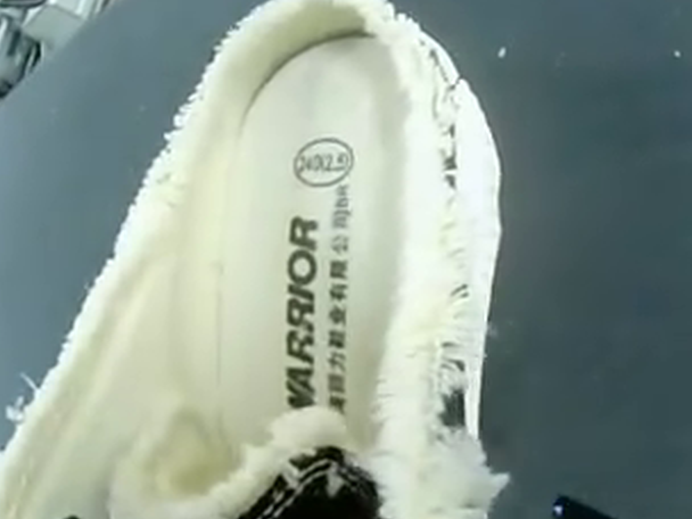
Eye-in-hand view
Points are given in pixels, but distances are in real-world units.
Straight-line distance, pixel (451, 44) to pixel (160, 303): 4.3 inches.
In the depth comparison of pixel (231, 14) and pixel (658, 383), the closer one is pixel (658, 383).
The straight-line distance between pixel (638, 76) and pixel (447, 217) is 3.6 inches.
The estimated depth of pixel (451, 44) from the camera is 5.4 inches.
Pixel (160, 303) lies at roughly 3.9 inches from the camera.
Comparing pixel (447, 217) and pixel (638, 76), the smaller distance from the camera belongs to pixel (447, 217).
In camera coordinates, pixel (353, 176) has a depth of 4.1 inches.
